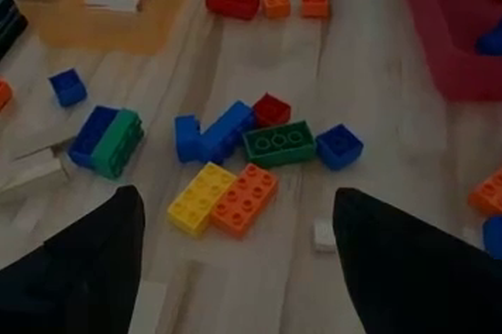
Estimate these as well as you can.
### Is the blue brick located at (339, 145) thinner than 0.7 inches across? Yes or no?
No

### Which way along the image's horizontal axis does the blue brick located at (339, 145) need to go to meet the yellow brick located at (192, 206)? Reply with left or right.
Left

### Starting at the blue brick located at (339, 145) in the picture, would you move down or up to reach the yellow brick located at (192, 206)?
Down

